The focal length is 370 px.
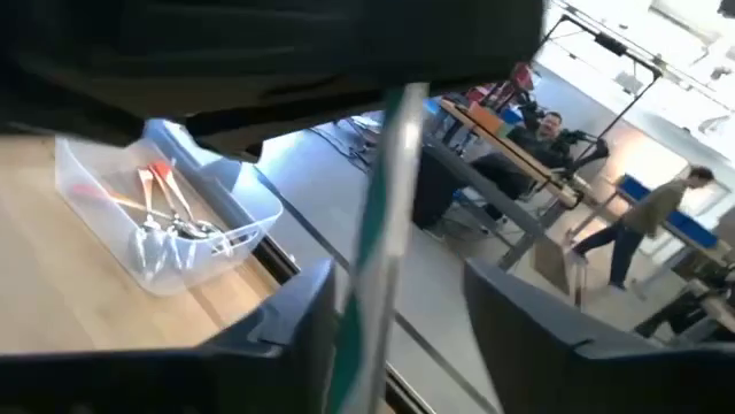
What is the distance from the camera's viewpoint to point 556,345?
6.2cm

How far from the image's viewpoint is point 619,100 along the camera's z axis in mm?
3460

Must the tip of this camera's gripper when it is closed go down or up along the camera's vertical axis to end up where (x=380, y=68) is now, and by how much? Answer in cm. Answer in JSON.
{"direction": "up", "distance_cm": 4.4}

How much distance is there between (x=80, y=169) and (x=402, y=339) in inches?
66.87

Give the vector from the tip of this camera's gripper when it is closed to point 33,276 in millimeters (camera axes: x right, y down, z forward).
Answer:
(-280, 36, 180)

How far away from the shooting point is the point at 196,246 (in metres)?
0.31

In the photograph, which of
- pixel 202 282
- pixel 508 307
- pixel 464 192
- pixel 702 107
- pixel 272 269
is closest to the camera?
pixel 508 307

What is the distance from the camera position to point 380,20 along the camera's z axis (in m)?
0.06

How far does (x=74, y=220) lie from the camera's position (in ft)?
1.14

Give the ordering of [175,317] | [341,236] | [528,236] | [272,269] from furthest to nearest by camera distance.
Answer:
[528,236] > [341,236] > [272,269] > [175,317]

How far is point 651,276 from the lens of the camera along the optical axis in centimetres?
357.9

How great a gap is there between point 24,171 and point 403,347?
1.67 meters

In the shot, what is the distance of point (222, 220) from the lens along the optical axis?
458 mm

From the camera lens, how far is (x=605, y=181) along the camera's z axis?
377.2 centimetres

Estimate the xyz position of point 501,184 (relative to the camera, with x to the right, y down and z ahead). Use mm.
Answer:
(1029, -181, 3026)

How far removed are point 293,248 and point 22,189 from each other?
5.186ft

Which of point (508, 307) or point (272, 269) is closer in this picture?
point (508, 307)

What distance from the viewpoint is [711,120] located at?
348.9cm

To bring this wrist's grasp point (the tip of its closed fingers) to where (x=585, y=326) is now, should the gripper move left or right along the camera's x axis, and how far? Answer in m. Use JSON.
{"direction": "right", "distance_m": 0.027}

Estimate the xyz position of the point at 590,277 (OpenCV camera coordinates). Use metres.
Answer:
(2.224, 0.731, 3.804)

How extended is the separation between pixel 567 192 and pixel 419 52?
3.03m

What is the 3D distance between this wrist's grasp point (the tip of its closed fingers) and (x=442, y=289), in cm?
239.1

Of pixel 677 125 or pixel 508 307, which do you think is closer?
pixel 508 307

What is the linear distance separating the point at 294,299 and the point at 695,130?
472.0 centimetres

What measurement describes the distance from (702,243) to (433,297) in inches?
98.02

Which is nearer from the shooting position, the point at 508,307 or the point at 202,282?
the point at 508,307

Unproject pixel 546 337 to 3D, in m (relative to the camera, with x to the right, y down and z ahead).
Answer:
(0.030, 0.023, 0.065)
